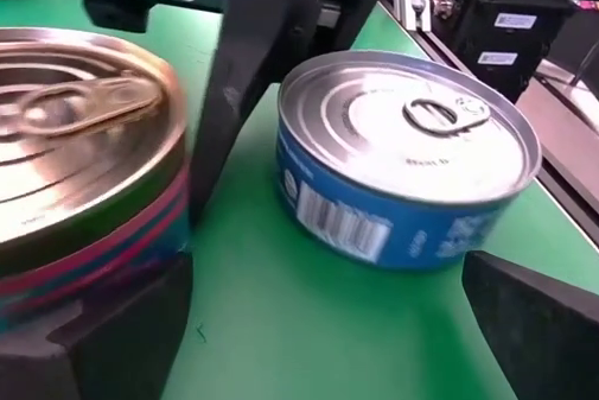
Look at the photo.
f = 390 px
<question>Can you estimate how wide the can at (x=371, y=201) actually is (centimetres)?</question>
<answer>6.7 cm</answer>
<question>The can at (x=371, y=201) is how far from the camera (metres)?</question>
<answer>0.098 m</answer>
